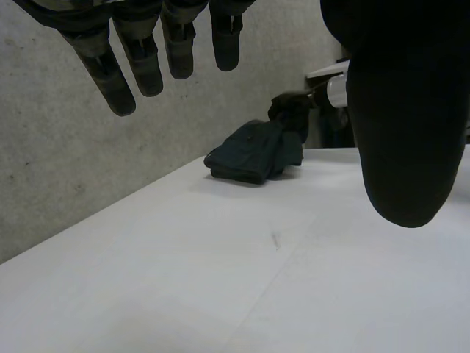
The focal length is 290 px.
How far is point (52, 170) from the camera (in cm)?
64.1
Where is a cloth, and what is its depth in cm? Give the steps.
Location: (257, 152)
Edges: (231, 179), (308, 114)
Apparent size = √((308 − 231)² + (179 − 114)²) = 101 px
Actual size ≈ 23.0 cm
Distance from the camera = focal length × actual size ÷ apparent size = 290 × 23.0 ÷ 101 = 66.0 cm
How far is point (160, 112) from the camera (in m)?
0.874
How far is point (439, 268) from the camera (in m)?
0.301
